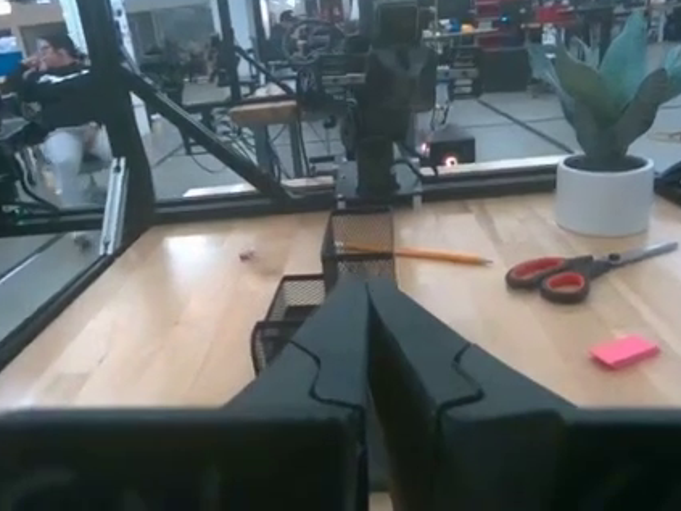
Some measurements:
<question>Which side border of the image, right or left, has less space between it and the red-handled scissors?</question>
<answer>right</answer>
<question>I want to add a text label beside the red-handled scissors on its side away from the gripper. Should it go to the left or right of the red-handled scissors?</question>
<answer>right</answer>
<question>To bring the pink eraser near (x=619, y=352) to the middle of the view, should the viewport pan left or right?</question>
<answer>right</answer>
